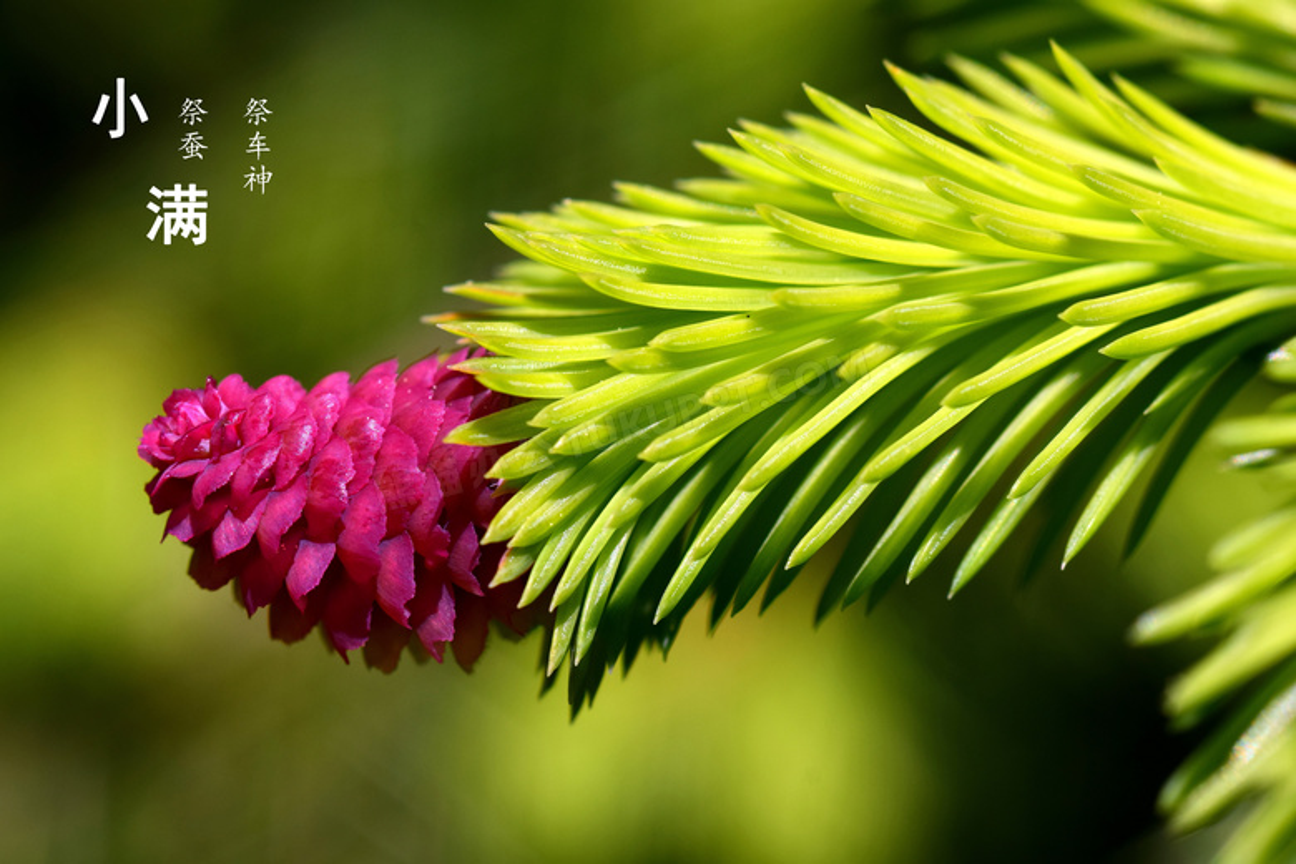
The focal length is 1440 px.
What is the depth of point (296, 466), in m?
0.075
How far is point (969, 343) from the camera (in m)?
0.076
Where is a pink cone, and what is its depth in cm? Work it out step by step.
Location: (339, 505)
Edge pixels: (147, 426), (542, 605)
Apparent size = √((542 − 147)² + (605 − 426)²) = 434 px
Physical size ≈ 2.3 cm
Distance from the camera = focal length × physical size ÷ apparent size = 1440 × 2.3 ÷ 434 = 7.6 cm
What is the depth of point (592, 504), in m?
0.075
